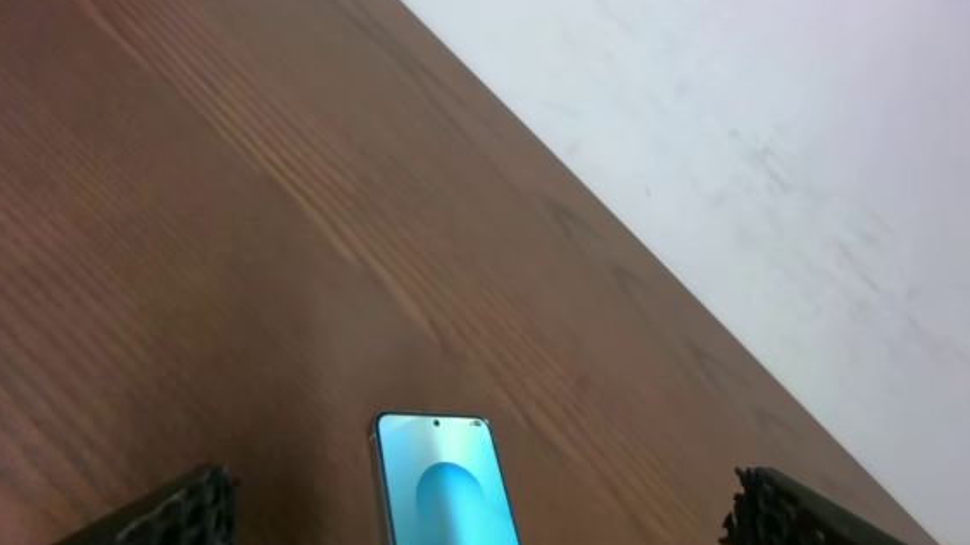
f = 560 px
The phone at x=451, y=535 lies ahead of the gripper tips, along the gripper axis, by 10.5 cm.
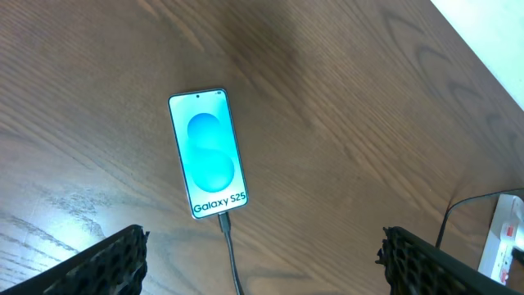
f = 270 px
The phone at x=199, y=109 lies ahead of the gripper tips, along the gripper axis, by 22.6 cm.
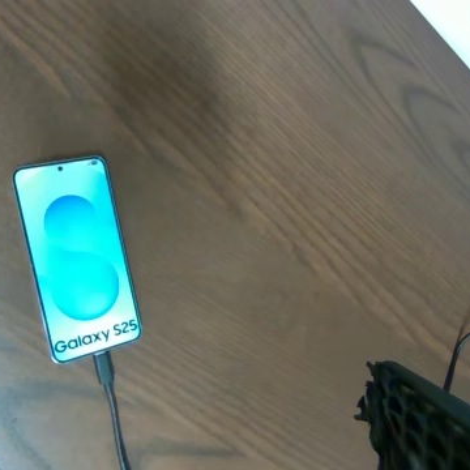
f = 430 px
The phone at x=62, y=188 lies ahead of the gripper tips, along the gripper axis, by 22.4 cm.
